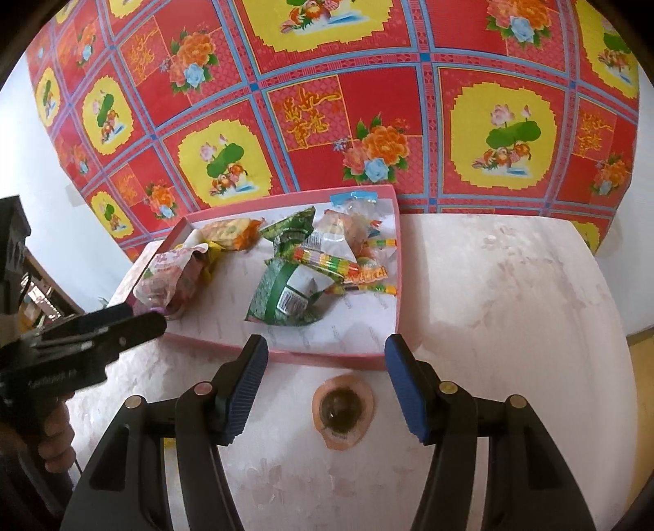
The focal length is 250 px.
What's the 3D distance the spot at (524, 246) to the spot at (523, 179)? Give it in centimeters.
7.2
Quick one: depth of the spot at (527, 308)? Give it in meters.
0.144
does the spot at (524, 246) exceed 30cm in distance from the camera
no
